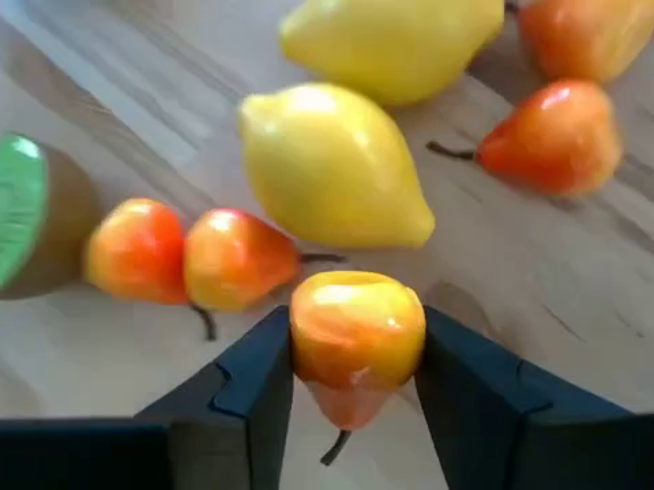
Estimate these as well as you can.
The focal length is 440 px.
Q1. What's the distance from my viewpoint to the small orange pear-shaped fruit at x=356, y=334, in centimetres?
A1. 8.7 cm

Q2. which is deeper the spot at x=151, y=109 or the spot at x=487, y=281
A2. The spot at x=151, y=109

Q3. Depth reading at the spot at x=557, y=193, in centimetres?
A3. 12.4 cm

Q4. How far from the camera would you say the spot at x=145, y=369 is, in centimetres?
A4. 14.9 cm

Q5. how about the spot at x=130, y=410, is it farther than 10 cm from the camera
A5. Yes

